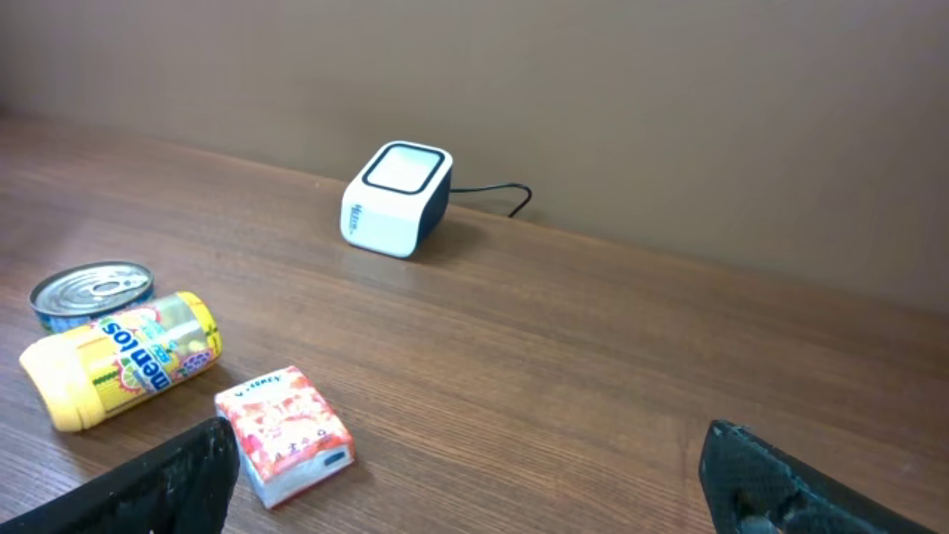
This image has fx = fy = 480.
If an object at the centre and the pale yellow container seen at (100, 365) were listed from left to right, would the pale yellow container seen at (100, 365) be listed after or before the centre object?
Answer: Before
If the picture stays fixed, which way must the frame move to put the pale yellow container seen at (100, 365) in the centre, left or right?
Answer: Left
